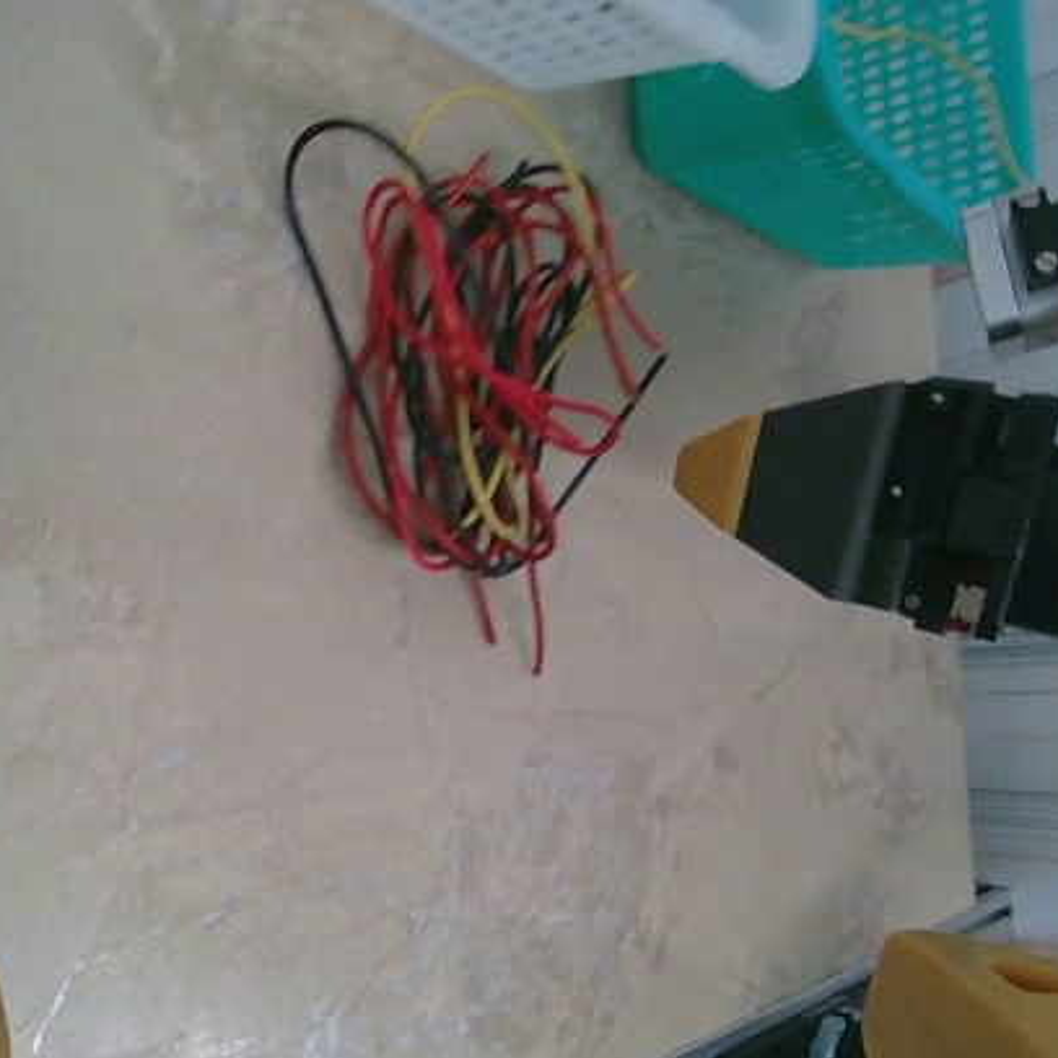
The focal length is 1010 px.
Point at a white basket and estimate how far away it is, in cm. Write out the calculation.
Location: (545, 45)
Opposite edges: (452, 45), (812, 45)
Apparent size = 812 - 452 = 360 px
Real size ≈ 12.7 cm
Depth = focal length × real size / apparent size = 1010 × 12.7 / 360 = 35.6 cm
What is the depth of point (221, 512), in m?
0.299
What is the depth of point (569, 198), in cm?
41.3
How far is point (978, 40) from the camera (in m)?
0.554
